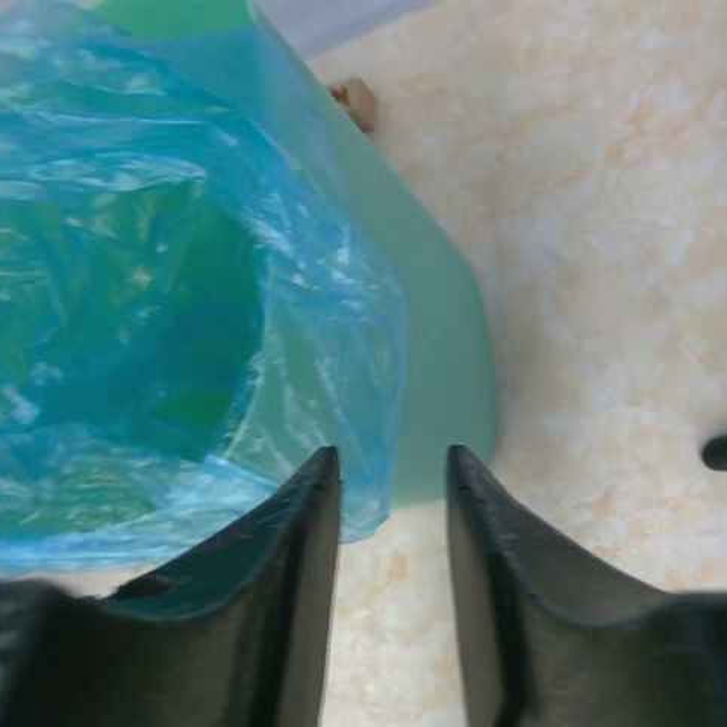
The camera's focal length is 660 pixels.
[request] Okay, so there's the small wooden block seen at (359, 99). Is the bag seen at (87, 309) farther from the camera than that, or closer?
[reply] closer
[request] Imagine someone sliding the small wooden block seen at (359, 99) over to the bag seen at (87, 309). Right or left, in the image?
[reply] left
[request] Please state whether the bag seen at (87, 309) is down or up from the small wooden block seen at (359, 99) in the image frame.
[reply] down
